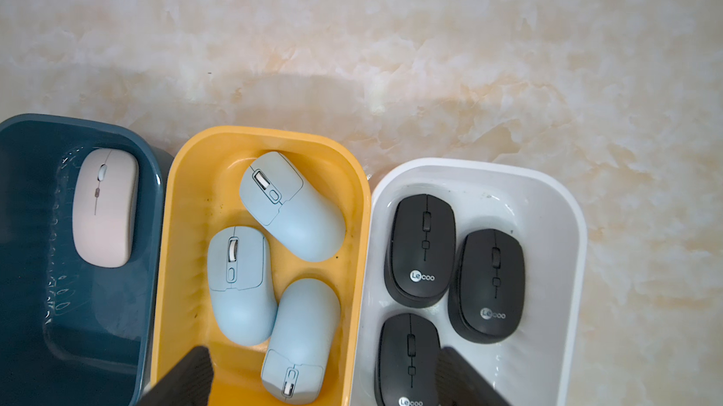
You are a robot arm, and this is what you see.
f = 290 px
What would you say the width of the light blue mouse located at [244, 305] is? A rough figure will do.
About 6 cm.
Work out how far the light blue mouse located at [244, 305] is from the camera's viewpoint. A rough figure will do.
About 26 cm.
